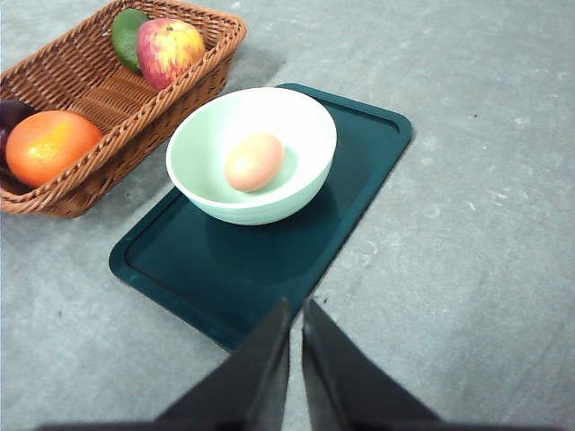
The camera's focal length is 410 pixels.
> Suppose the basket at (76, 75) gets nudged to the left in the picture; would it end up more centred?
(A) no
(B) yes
A
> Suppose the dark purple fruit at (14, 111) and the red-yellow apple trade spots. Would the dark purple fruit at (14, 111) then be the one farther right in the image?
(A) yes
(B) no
A
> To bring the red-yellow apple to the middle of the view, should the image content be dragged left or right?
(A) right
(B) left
A
